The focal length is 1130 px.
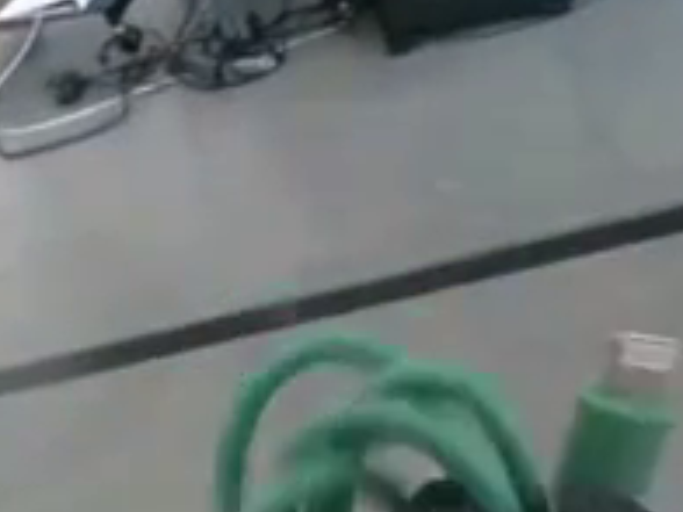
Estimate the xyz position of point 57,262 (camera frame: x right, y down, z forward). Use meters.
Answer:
(-0.566, 0.018, 2.321)

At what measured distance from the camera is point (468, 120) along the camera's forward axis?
2385 millimetres

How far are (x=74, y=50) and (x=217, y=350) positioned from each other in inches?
58.58

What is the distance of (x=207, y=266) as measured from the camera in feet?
7.127

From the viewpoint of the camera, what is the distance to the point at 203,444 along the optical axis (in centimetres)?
174.9

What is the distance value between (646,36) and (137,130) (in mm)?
1193

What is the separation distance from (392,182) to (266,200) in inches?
10.20

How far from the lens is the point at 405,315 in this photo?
1.890m

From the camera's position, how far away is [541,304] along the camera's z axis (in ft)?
5.985

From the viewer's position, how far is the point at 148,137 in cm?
268.8

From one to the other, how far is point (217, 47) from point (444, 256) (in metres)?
1.157

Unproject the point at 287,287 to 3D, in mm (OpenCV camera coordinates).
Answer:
(-93, 59, 2048)

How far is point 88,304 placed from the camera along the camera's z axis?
2.168m

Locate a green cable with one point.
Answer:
[336,458]

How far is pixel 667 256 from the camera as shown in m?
1.846
